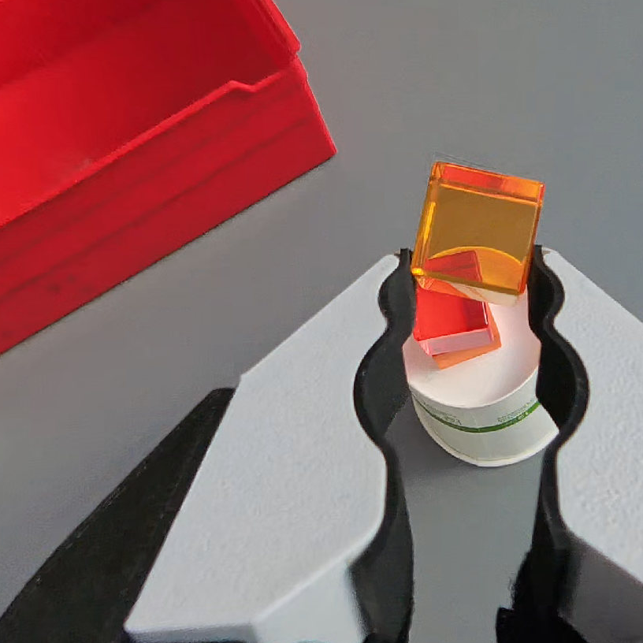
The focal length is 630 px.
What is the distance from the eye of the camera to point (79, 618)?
0.239 feet

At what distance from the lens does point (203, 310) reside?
0.404 meters

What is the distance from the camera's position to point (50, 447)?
0.410 metres

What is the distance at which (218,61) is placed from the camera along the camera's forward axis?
45.3 cm

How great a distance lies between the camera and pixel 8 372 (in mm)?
435

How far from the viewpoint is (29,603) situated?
0.075m
